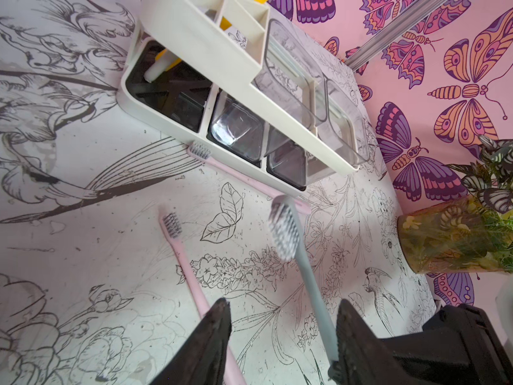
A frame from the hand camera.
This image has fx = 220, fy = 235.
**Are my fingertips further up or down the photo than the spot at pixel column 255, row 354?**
up

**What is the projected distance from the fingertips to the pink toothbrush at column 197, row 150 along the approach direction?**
14 centimeters

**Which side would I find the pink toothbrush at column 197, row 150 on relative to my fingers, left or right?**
left

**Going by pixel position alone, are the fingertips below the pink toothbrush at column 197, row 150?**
yes

